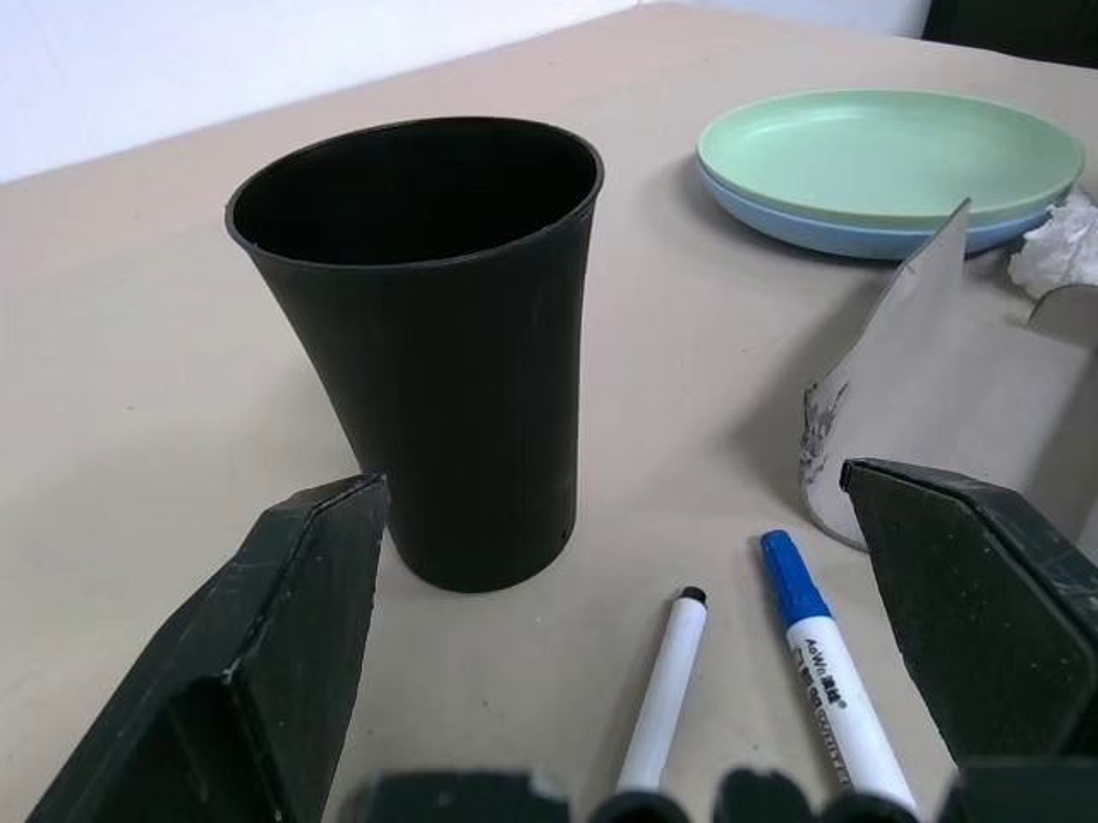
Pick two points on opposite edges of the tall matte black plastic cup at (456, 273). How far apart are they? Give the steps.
Real size ≈ 11.7 cm
Endpoints: (379, 128), (575, 499)
Size in the image = √((575 - 379)² + (499 - 128)²) = 420 px
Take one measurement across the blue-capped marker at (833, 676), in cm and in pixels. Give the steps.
Real size ≈ 1.2 cm
Endpoints: (807, 689), (854, 668)
Size in the image = √((854 - 807)² + (689 - 668)²) = 51 px
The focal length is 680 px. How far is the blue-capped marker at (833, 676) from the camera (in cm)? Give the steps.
Distance = focal length × real size / size in the image = 680 × 1.2 / 51 = 16.0 cm
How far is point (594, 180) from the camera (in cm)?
15.0
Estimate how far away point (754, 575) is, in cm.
19.7
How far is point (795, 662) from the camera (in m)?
0.176
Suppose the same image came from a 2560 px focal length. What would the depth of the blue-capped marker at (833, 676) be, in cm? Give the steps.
Distance = focal length × real size / size in the image = 2560 × 1.2 / 51 = 60.2 cm
